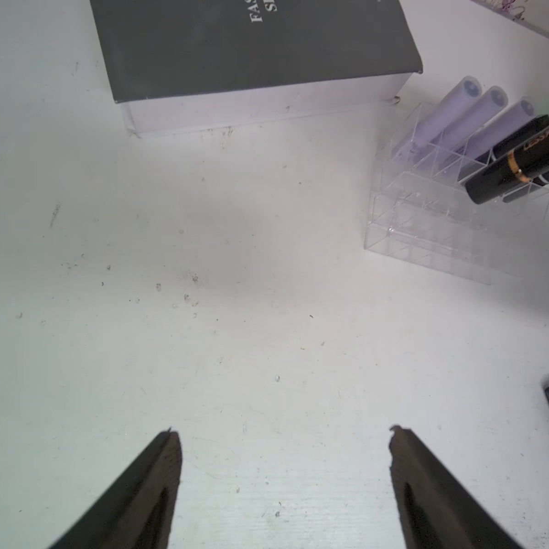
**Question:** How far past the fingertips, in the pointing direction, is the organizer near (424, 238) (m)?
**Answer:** Roughly 0.222 m ahead of the tips.

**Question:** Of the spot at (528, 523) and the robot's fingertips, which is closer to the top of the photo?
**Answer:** The robot's fingertips are nearer the top of the photo than the spot at (528, 523).

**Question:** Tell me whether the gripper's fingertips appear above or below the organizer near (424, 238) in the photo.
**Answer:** In the photo, the gripper's fingertips are below the organizer near (424, 238).

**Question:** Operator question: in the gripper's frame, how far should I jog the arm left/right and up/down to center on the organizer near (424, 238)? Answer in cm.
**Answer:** The gripper should go 13.5 cm right and 2.3 cm down.

